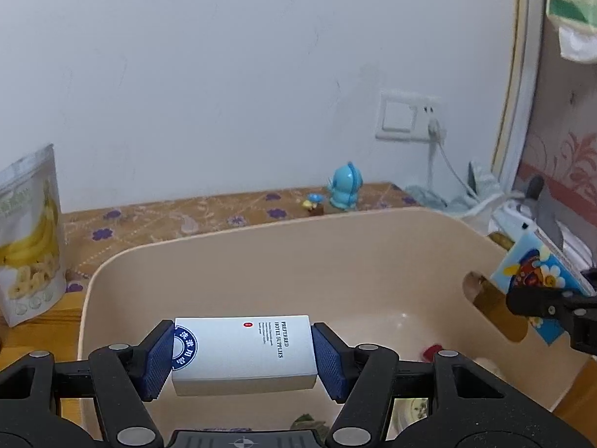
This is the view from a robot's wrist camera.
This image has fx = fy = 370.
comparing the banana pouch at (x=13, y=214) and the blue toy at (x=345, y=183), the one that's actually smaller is the blue toy.
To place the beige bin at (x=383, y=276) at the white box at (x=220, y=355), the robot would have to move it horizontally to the left in the image.
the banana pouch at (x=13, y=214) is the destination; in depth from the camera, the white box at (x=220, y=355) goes farther
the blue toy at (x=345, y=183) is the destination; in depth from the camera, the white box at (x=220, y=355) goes farther
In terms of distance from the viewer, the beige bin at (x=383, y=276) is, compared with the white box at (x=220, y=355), farther.
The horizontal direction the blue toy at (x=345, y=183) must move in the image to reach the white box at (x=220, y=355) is left.
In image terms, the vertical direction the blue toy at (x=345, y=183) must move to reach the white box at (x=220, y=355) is down.
